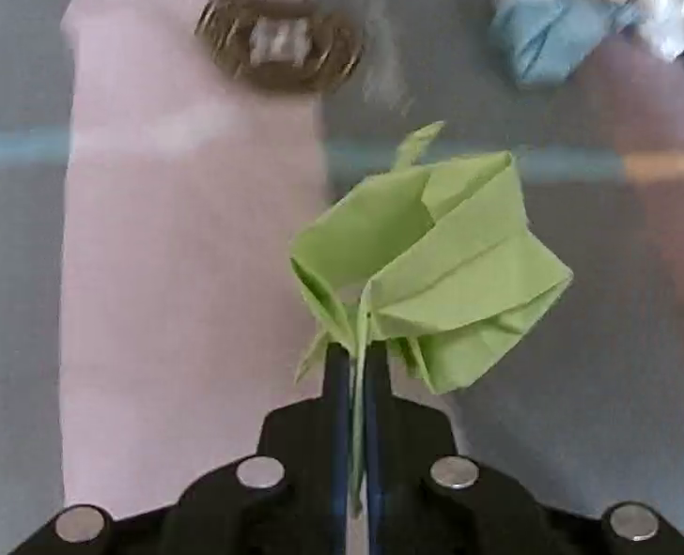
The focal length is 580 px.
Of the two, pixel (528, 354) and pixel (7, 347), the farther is pixel (528, 354).
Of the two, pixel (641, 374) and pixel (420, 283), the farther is pixel (641, 374).
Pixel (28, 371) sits 17 cm from the camera.
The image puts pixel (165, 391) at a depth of 18 cm.
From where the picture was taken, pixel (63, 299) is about 19 cm away.
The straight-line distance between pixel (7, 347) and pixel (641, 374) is 24 cm.
